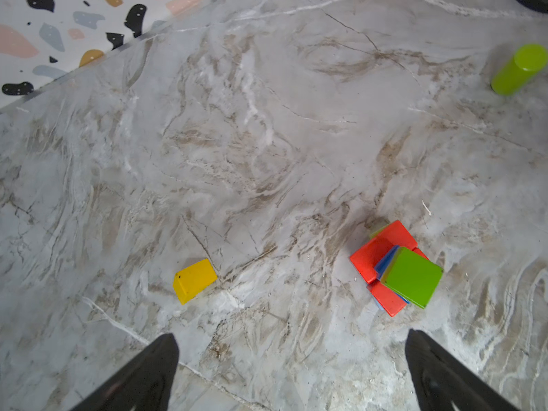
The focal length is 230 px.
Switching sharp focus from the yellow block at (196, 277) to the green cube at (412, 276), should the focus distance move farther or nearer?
nearer

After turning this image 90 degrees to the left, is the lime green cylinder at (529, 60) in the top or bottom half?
top

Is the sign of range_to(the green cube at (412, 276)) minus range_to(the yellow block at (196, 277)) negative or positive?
negative

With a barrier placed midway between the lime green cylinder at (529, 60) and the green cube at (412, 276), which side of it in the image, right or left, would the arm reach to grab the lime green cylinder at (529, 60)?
right

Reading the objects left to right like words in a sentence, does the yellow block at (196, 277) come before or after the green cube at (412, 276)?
before

